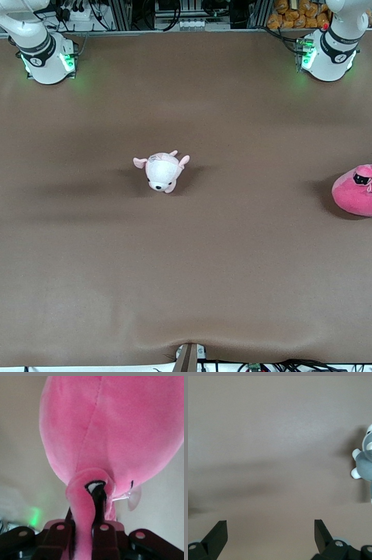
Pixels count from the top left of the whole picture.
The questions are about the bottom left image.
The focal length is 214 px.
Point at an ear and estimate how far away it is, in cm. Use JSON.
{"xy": [82, 525], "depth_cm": 12.3}
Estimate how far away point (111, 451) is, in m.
0.15
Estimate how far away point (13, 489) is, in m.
0.72
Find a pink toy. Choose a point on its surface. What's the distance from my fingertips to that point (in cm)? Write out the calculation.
Where the fingertips would meet: at (87, 520), depth ≈ 16.4 cm
Pink toy: at (118, 399), depth ≈ 15.6 cm
Forward = object depth − fingertip depth = 15.6 − 16.4 = -0.8 cm
Right of the fingertips ≈ 2.3 cm
Down from the fingertips ≈ -9.1 cm
Total distance = √(forward² + right² + down²) = √((-0.8)² + 2.3² + (-9.1)²) = 9.4 cm
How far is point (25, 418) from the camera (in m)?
0.39
